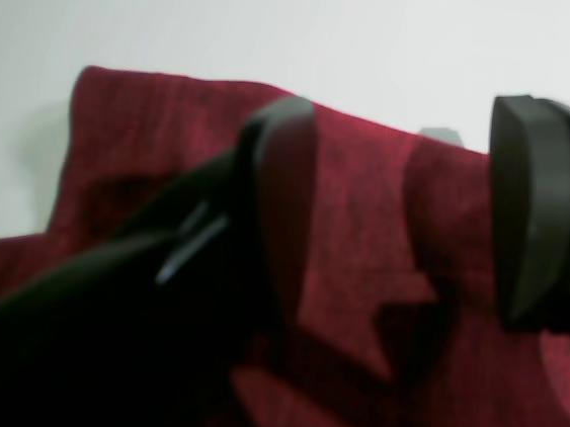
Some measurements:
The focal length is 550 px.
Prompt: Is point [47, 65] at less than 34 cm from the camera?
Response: Yes

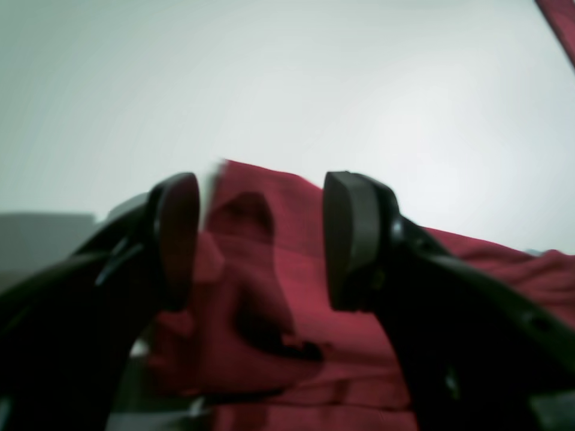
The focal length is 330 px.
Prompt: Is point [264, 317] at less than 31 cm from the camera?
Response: Yes

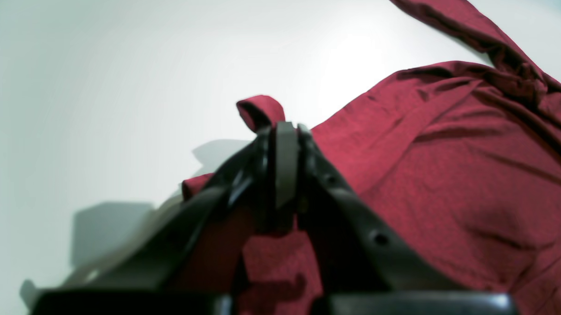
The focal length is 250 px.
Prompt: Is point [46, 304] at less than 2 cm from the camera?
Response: No

